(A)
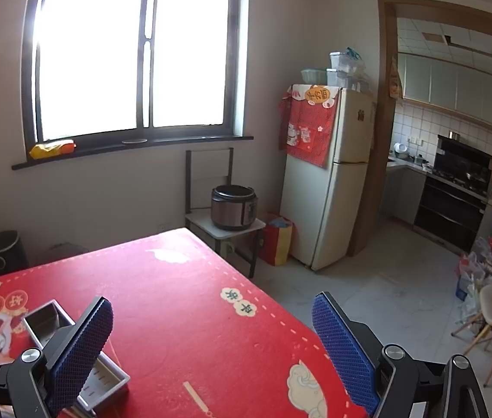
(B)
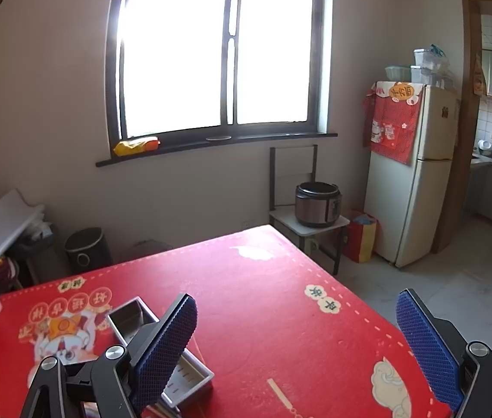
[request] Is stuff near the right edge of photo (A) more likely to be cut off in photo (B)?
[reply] yes
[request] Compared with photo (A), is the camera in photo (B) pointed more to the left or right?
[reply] left
